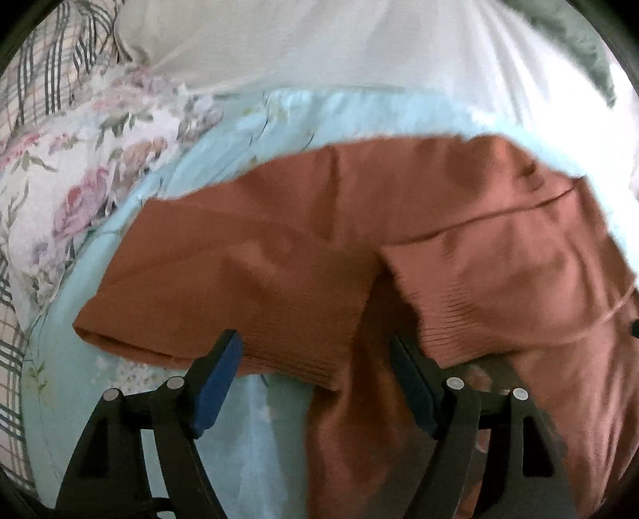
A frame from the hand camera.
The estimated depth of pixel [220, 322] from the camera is 5.3 inches.
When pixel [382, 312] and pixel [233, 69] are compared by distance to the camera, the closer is pixel [382, 312].
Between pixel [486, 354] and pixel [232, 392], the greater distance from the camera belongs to pixel [232, 392].
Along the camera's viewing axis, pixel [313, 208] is 7.2 inches out.
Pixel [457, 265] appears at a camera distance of 5.5 inches.
